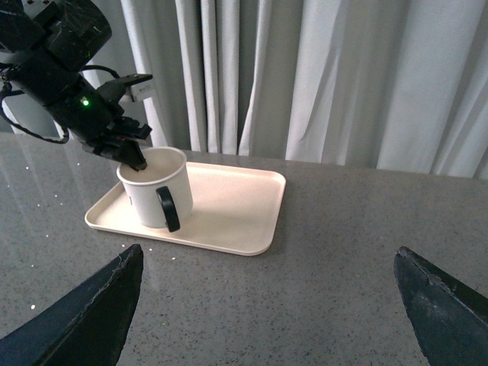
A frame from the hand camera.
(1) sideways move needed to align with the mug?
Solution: For the fingers to line up with the mug, the hand should shift 4.8 in to the left.
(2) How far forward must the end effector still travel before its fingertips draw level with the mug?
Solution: In the gripper's forward direction, the gap from the tips to the mug measures 10.6 in.
